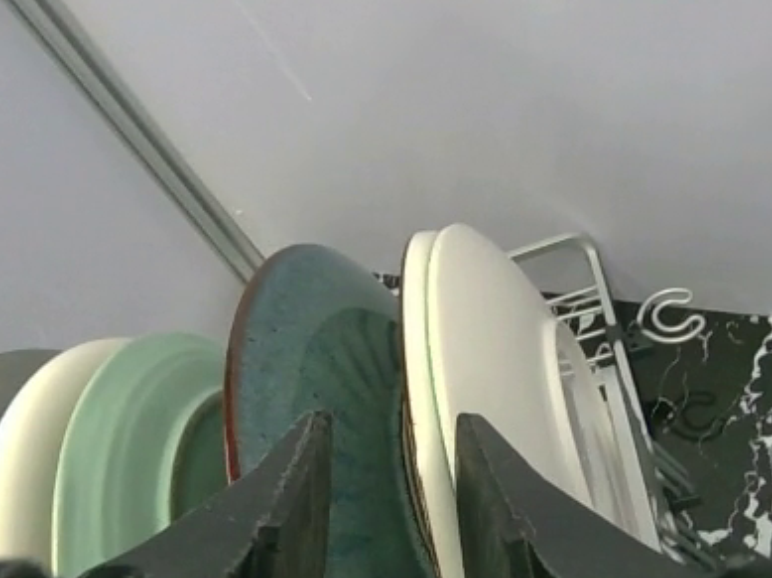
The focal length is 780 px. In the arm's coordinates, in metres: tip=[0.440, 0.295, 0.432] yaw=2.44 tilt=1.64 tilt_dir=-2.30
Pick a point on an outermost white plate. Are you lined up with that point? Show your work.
Outermost white plate: at (10, 521)
Where the gripper would land if lowered straight down: below the image
Gap right in the image ≈ -0.155 m
Gap up in the image ≈ 0.039 m
Image right, in the arm's axes = (cos(yaw), sin(yaw)) = (cos(2.44), sin(2.44)) = (-0.764, 0.645)
Image up, in the arm's axes = (-sin(yaw), cos(yaw)) = (-0.645, -0.764)
Move = gap right × image right + gap up × image up = -0.155 × (-0.764, 0.645) + 0.039 × (-0.645, -0.764) = (0.093, -0.130) m
New position = tip + move = (0.440, 0.295) + (0.093, -0.130) = (0.533, 0.165) m
Distance to move = √(0.093² + (-0.130)²) = 0.160 m
Lined up (within 0.02 m)? 0.160 ≥ 0.02, so no
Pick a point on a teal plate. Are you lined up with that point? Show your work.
Teal plate: at (316, 346)
Where the gripper would land if lowered straight down: below the image
Gap right in the image ≈ -0.047 m
Gap up in the image ≈ 0.078 m
Image right, in the arm's axes = (cos(yaw), sin(yaw)) = (cos(2.44), sin(2.44)) = (-0.764, 0.645)
Image up, in the arm's axes = (-sin(yaw), cos(yaw)) = (-0.645, -0.764)
Move = gap right × image right + gap up × image up = -0.047 × (-0.764, 0.645) + 0.078 × (-0.645, -0.764) = (-0.014, -0.090) m
New position = tip + move = (0.440, 0.295) + (-0.014, -0.090) = (0.426, 0.205) m
Distance to move = √((-0.014)² + (-0.090)²) = 0.091 m
Lined up (within 0.02 m)? 0.091 ≥ 0.02, so no
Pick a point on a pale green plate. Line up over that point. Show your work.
Pale green plate: at (139, 461)
Where the gripper would land if lowered straight down: below the image
Gap right in the image ≈ -0.127 m
Gap up in the image ≈ 0.068 m
Image right, in the arm's axes = (cos(yaw), sin(yaw)) = (cos(2.44), sin(2.44)) = (-0.764, 0.645)
Image up, in the arm's axes = (-sin(yaw), cos(yaw)) = (-0.645, -0.764)
Move = gap right × image right + gap up × image up = -0.127 × (-0.764, 0.645) + 0.068 × (-0.645, -0.764) = (0.053, -0.134) m
New position = tip + move = (0.440, 0.295) + (0.053, -0.134) = (0.493, 0.161) m
Distance to move = √(0.053² + (-0.134)²) = 0.144 m
Lined up before the move (within 0.02 m)? 0.144 ≥ 0.02, so no
